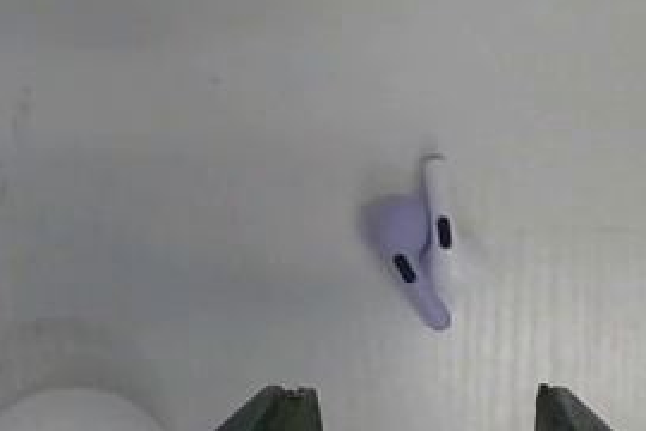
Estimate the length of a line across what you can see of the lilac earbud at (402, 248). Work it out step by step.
Real size ≈ 2.9 cm
Opposite edges: (391, 196), (416, 311)
Size in the image = sqrt((416 - 391)^2 + (311 - 196)^2) = 118 px
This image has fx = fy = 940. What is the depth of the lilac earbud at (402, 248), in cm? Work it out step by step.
Depth = focal length * real size / size in the image = 940 * 2.9 / 118 = 23.1 cm
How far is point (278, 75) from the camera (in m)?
0.223
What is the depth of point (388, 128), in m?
0.227
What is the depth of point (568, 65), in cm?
23.2
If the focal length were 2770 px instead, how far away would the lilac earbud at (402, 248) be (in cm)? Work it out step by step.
Depth = focal length * real size / size in the image = 2770 * 2.9 / 118 = 68.1 cm
